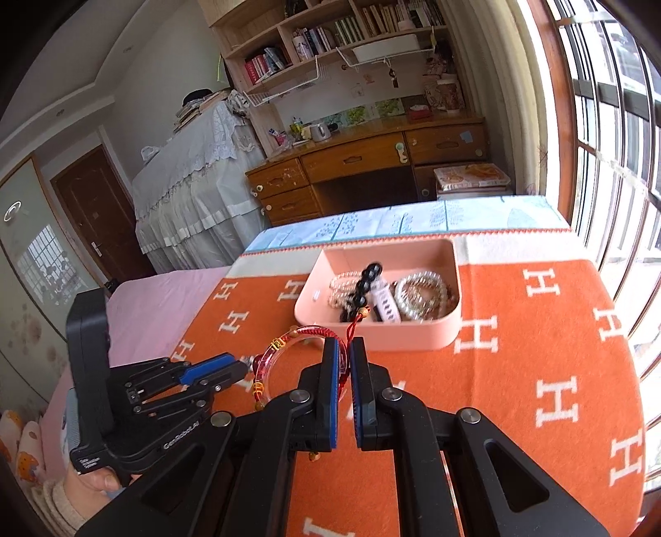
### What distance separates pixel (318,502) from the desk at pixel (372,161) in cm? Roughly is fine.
112 centimetres.

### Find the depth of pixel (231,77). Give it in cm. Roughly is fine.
100 centimetres.

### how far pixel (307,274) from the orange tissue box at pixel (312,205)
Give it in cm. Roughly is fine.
No orange tissue box in this image.

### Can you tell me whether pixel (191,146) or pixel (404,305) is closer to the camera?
Pixel (404,305).

